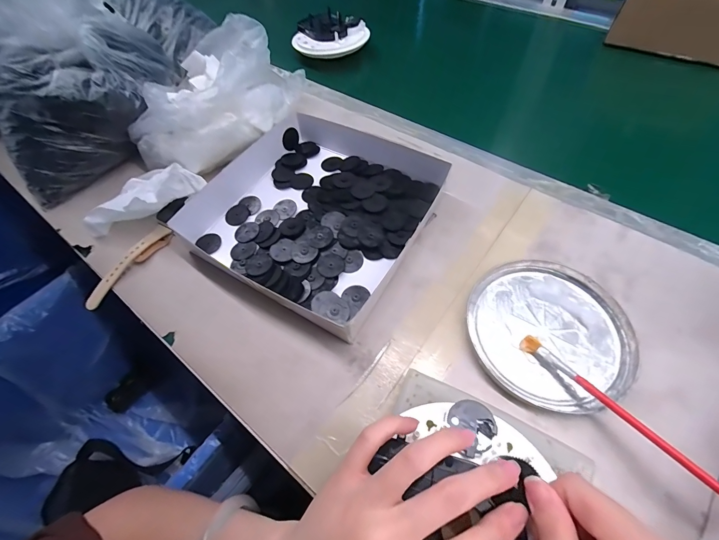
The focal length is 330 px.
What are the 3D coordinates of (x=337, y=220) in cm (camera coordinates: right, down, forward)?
(-2.3, -5.2, 33.7)

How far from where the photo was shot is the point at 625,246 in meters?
0.311

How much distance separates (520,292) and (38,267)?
3.609ft

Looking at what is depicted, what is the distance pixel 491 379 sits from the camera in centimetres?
25.9

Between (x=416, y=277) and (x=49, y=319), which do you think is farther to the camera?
(x=49, y=319)

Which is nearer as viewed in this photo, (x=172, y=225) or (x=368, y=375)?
(x=368, y=375)

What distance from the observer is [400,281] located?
30.7cm

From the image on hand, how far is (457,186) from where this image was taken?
0.366 meters

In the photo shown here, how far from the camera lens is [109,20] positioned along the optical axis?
0.379m

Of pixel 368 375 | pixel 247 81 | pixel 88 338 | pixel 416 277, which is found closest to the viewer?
pixel 368 375

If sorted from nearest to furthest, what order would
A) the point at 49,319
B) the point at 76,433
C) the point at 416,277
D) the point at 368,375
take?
the point at 368,375 → the point at 416,277 → the point at 49,319 → the point at 76,433

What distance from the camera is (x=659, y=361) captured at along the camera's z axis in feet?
0.848

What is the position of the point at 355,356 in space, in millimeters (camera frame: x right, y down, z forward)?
(-3, 73, 275)

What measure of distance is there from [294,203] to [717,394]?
0.397 metres

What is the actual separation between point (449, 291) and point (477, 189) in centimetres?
13.6

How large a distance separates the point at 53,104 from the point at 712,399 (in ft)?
2.074

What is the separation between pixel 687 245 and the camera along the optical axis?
0.311 m

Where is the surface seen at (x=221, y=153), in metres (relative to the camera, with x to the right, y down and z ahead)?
(-0.157, -0.132, 0.371)

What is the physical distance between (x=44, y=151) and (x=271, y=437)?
0.409m

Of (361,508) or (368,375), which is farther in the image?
(368,375)

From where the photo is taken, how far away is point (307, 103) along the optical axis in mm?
444

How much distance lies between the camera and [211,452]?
0.392 meters

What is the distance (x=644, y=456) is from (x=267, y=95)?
0.486 meters
